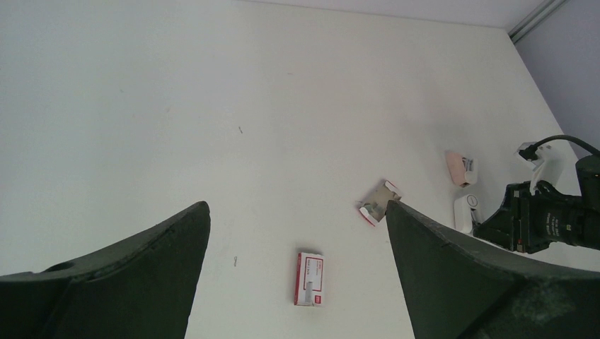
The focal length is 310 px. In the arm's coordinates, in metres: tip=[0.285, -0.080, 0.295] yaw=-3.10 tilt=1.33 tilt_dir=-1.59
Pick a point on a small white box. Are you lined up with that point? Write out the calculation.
Small white box: at (309, 271)
Going straight down, the gripper lands at: (242, 273)
Offset right in the image ≈ 0.087 m
Offset up in the image ≈ 0.003 m
Image right, in the arm's axes = (cos(yaw), sin(yaw)) = (cos(-3.10), sin(-3.10)) = (-0.999, -0.042)
Image up, in the arm's axes = (-sin(yaw), cos(yaw)) = (0.042, -0.999)
Move = offset right × image right + offset up × image up = 0.087 × (-0.999, -0.042) + 0.003 × (0.042, -0.999) = (-0.087, -0.007) m
New position = tip + move = (0.285, -0.080) + (-0.087, -0.007) = (0.198, -0.087) m
Distance to move = √((-0.087)² + (-0.007)²) = 0.087 m
Lined up (within 0.02 m)? 0.087 ≥ 0.02, so no
